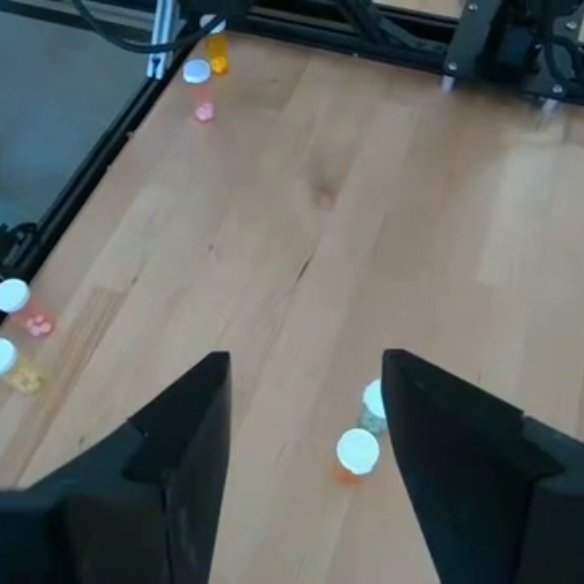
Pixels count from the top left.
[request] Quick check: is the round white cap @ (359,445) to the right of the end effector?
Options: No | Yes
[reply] Yes
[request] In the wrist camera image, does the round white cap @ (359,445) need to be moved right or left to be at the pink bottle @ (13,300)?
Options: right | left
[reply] left
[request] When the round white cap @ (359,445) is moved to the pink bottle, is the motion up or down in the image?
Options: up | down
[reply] up
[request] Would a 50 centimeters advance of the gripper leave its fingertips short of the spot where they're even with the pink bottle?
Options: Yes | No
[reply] No
